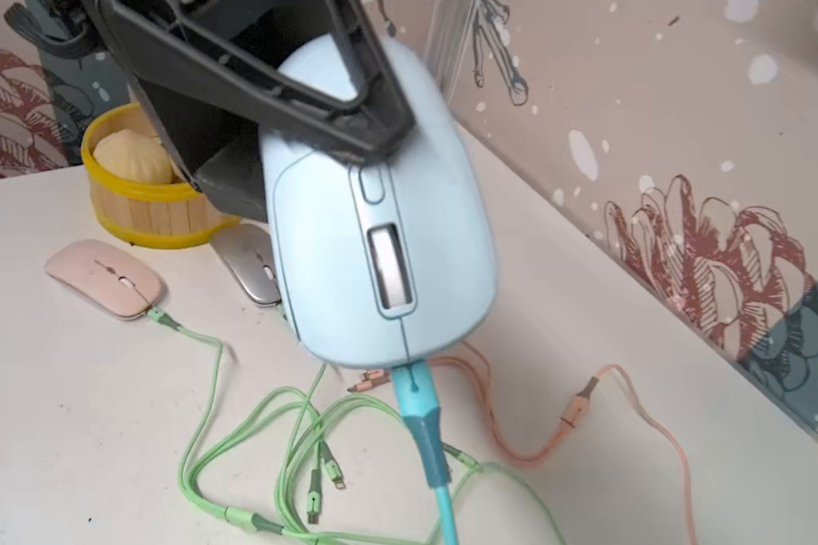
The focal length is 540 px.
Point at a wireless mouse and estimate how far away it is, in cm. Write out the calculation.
Position in the image: (378, 232)
Opposite edges: (271, 238), (475, 177)
Span in the image = sqrt((475 - 271)^2 + (238 - 177)^2) = 213 px
Actual span ≈ 5.5 cm
Depth = focal length * actual span / span in the image = 540 * 5.5 / 213 = 13.9 cm
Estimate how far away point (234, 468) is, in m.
0.405
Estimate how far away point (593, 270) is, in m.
0.609
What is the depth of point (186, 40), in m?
0.139
